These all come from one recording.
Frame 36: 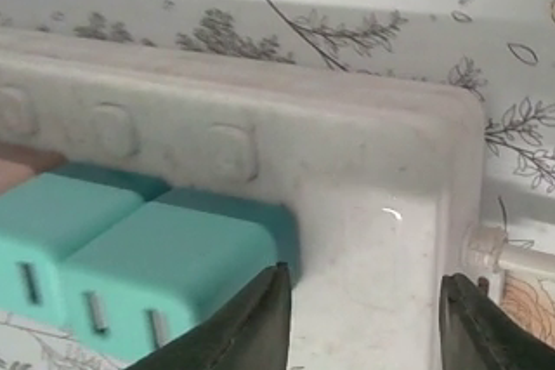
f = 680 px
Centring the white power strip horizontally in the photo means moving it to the left.
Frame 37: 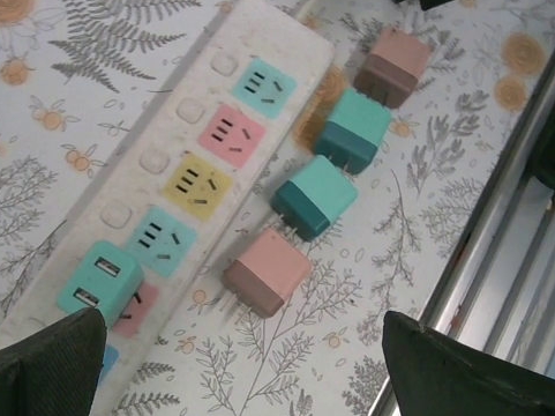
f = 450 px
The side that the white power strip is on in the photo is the left.
